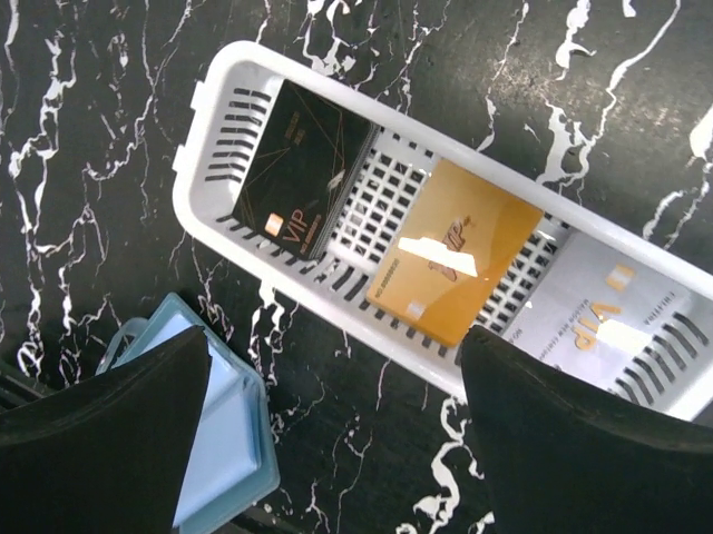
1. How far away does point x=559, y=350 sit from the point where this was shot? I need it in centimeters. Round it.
Roughly 24 centimeters
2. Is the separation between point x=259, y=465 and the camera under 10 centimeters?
Nope
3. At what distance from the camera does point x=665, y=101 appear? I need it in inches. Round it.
Roughly 9 inches
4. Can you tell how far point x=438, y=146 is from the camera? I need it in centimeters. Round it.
Roughly 21 centimeters
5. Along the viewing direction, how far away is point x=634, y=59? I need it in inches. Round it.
Roughly 9 inches
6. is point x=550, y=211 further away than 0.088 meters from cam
Yep
